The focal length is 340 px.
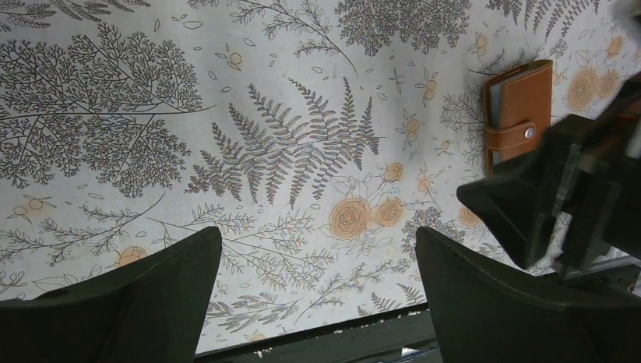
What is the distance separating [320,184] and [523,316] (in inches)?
8.43

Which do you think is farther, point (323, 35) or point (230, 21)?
point (323, 35)

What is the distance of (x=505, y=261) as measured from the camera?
39.5 cm

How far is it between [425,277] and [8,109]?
24.3 cm

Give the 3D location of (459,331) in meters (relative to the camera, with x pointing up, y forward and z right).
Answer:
(-0.046, 0.101, 0.043)

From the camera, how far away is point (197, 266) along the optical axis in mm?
120

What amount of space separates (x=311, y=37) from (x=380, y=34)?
0.055 metres

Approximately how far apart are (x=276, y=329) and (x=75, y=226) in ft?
0.604

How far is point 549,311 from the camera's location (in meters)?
0.062

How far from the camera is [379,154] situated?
0.948ft

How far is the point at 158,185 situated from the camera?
234 millimetres

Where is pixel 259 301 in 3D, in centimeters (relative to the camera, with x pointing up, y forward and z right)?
(-10.6, 29.3, -5.3)

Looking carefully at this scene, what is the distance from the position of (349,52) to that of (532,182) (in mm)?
153

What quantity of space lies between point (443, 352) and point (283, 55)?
0.204 meters

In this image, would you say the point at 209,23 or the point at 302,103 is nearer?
the point at 209,23

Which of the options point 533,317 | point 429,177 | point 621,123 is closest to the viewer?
point 533,317

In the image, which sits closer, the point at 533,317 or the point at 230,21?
the point at 533,317

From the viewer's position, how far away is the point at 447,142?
31.0 centimetres

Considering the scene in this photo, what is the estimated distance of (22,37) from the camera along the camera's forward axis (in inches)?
7.32

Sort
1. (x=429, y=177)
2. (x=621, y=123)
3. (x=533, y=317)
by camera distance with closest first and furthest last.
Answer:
(x=533, y=317) < (x=621, y=123) < (x=429, y=177)

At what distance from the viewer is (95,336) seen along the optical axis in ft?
0.218

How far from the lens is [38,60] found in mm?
192

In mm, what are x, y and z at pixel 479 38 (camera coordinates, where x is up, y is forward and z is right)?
(124, 288, 138)
